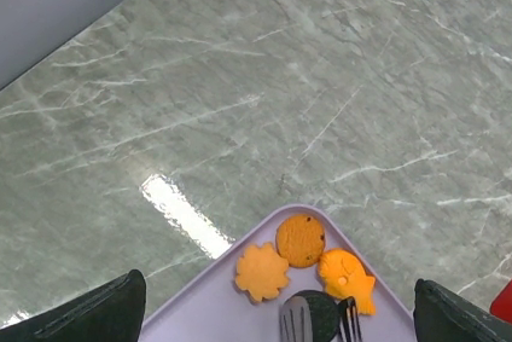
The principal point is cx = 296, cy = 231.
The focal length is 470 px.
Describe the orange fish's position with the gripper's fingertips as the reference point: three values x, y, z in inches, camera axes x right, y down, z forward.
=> [1.9, 0.8, 8.9]
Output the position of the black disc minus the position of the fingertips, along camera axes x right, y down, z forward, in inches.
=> [1.2, 1.9, 8.6]
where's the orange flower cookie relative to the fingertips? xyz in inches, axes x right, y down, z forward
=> [-0.8, 0.6, 8.5]
